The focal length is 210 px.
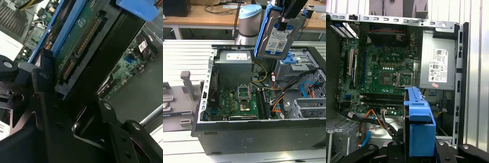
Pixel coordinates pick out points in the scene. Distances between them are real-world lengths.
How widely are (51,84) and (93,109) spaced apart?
0.029 m

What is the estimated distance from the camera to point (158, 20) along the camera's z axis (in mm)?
348

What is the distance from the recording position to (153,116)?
368 millimetres

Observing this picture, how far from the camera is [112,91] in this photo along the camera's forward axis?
52.3 centimetres

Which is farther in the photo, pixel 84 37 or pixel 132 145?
pixel 84 37

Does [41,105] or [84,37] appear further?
[84,37]

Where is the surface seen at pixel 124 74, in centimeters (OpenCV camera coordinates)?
(9.5, -1.5, 50.0)

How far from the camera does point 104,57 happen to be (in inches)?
4.49

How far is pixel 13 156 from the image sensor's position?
2.61 inches

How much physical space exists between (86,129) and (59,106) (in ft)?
0.118

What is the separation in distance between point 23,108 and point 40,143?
3.7cm

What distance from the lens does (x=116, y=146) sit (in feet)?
0.288

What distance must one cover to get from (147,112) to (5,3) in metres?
0.320

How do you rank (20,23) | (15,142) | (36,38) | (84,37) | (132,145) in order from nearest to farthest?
(15,142), (132,145), (84,37), (20,23), (36,38)

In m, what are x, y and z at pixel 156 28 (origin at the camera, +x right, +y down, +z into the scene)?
(0.113, -0.081, 0.343)

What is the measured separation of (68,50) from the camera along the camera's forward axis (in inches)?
5.10

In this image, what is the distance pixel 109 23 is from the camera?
0.360 ft

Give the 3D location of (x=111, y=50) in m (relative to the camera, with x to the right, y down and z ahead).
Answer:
(0.015, -0.016, 0.113)

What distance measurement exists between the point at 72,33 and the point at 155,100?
28.6 centimetres

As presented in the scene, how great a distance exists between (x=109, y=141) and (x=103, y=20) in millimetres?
59

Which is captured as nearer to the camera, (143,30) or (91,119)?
(91,119)

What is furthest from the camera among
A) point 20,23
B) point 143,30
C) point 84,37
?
point 143,30

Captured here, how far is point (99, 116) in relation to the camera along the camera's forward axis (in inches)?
4.53
